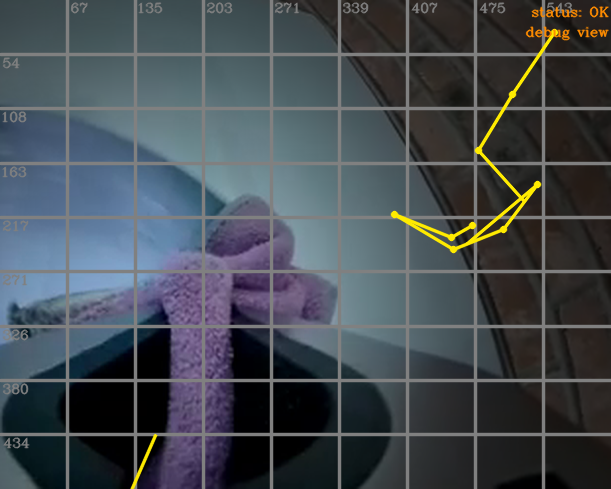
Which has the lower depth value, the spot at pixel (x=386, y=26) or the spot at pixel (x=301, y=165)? the spot at pixel (x=301, y=165)
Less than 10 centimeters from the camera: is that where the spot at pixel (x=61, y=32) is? no
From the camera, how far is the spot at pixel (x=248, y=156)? 19.0 centimeters
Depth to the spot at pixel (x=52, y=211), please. 10.2 centimeters
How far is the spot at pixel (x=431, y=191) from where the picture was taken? 34.8 centimeters
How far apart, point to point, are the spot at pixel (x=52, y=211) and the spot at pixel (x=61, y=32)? 14.6 centimeters
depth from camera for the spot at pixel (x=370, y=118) 34.0 centimeters
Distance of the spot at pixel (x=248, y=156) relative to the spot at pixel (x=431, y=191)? 24.1 centimeters
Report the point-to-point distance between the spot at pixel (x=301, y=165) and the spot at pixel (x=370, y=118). 16.9 centimeters
